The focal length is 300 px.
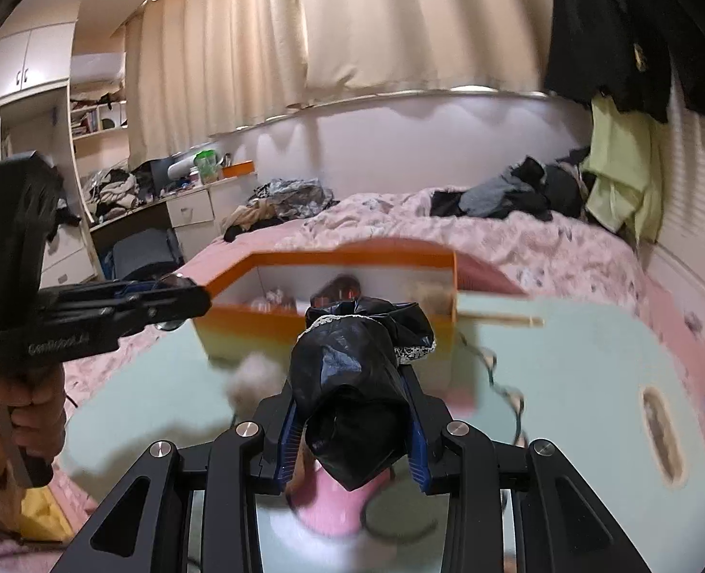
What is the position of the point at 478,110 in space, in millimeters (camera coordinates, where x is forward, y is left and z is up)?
(1072, -565, 797)

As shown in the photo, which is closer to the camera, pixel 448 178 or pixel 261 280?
pixel 261 280

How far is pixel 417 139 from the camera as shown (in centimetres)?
123.6

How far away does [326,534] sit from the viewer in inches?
4.52

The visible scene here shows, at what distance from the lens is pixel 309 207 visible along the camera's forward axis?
1.452m

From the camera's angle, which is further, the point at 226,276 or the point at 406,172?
the point at 406,172

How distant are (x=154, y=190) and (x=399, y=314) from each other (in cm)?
211.6

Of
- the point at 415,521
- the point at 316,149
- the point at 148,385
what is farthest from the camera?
the point at 316,149

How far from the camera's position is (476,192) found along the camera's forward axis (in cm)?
100.7

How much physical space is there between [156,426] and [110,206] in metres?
2.020

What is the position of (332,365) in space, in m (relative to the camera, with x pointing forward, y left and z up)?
(0.087, 0.006, -0.024)

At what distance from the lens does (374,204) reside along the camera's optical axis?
1.060 metres

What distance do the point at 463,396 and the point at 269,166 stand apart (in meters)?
1.646

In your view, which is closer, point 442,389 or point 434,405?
point 434,405

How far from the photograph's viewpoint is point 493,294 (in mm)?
319

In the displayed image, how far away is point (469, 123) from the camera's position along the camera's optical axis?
1.116 metres

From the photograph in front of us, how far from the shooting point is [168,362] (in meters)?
0.271

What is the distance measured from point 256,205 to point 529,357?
4.698 ft

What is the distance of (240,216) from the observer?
1.384m

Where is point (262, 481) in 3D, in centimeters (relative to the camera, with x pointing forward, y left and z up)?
(6.0, 2.3, -4.9)

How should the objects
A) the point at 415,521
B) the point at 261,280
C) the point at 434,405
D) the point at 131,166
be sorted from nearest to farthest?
the point at 434,405, the point at 415,521, the point at 261,280, the point at 131,166

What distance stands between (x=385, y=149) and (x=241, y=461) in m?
1.446

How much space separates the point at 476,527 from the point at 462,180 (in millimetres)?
1411
